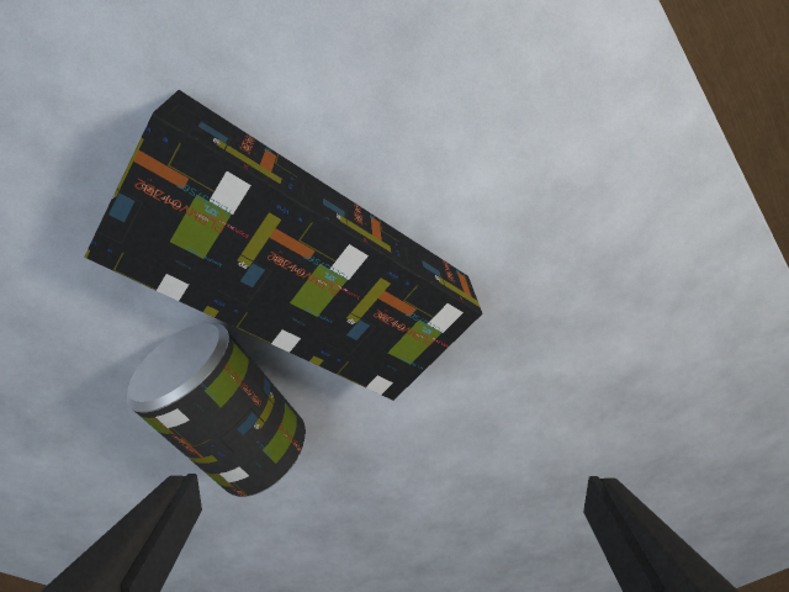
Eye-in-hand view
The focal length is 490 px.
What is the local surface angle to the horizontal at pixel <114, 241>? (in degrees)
0°
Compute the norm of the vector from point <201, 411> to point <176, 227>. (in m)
0.114 meters
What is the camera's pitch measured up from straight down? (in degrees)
36°
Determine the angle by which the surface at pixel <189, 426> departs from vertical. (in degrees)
85°
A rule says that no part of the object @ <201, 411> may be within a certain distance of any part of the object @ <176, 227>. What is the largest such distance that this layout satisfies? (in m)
0.021 meters
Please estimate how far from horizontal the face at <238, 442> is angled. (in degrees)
28°
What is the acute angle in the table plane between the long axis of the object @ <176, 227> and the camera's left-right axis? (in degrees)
37°
